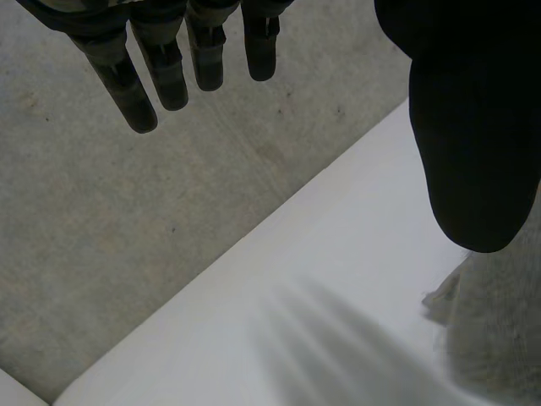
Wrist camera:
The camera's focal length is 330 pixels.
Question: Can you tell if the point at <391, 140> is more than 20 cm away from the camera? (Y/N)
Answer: Y.

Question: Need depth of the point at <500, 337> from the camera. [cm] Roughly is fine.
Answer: 20 cm.

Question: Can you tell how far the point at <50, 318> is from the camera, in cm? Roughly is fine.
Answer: 57 cm.

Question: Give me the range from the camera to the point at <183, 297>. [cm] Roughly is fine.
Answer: 60 cm.

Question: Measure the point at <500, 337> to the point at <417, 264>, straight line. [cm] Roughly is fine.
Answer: 10 cm.

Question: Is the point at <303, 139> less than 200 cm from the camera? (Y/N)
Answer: Y.

